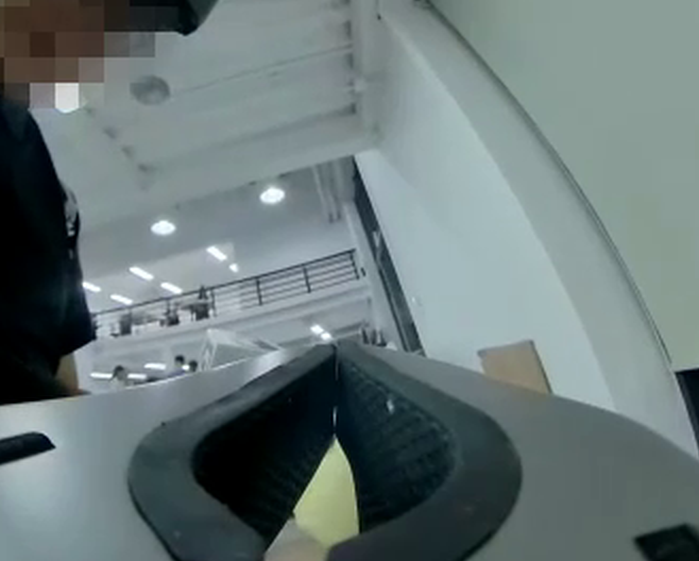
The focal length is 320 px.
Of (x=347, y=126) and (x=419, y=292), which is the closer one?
(x=347, y=126)

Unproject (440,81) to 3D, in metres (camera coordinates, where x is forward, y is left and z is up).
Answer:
(1.034, -0.360, 0.731)

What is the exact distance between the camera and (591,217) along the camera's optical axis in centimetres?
85.1

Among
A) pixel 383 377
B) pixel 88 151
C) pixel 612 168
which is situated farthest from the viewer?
pixel 88 151

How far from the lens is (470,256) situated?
1.43 metres

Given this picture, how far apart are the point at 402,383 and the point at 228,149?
8.631 ft

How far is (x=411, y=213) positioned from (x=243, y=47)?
1.53 m

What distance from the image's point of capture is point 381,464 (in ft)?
0.32

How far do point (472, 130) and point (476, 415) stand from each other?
3.662 feet

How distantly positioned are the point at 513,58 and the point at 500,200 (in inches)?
20.02

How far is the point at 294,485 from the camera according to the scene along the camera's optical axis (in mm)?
101

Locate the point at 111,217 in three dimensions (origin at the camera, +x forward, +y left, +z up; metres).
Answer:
(2.456, 2.145, 0.456)

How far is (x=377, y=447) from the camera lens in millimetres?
98

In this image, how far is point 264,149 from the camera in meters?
2.27

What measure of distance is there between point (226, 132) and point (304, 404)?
98.22 inches

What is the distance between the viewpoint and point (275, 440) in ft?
0.29

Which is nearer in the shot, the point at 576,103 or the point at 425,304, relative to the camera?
the point at 576,103

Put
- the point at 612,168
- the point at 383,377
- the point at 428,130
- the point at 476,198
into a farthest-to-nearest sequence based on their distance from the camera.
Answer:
the point at 428,130, the point at 476,198, the point at 612,168, the point at 383,377

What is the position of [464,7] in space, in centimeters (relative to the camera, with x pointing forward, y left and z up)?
(95.4, -49.1, 106.5)

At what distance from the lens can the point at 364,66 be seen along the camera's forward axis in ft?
5.43

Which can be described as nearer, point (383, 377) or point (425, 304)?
point (383, 377)

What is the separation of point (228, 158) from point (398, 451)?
8.495 ft

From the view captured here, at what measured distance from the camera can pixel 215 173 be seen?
2.27 meters
